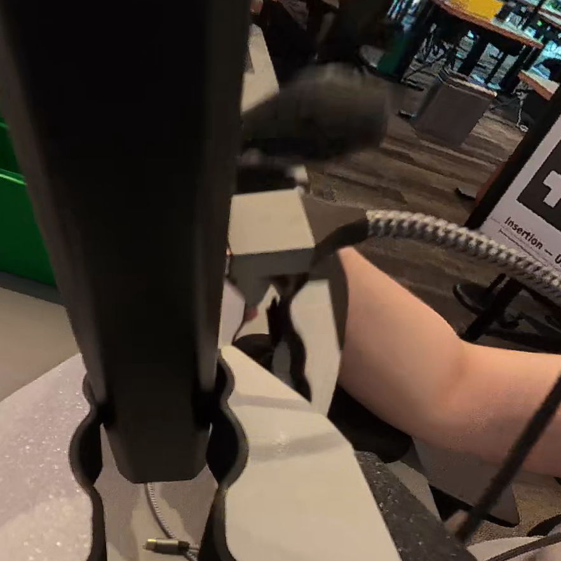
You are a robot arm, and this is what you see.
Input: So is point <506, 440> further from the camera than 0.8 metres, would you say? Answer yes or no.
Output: No.
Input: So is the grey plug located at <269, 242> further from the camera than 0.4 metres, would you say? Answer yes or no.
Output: No.
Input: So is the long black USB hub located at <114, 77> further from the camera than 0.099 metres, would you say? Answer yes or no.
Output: No.
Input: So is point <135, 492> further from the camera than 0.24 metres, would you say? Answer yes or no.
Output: Yes.
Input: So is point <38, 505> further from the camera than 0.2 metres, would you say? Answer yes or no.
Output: No.
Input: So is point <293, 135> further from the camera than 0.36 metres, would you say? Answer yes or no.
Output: No.
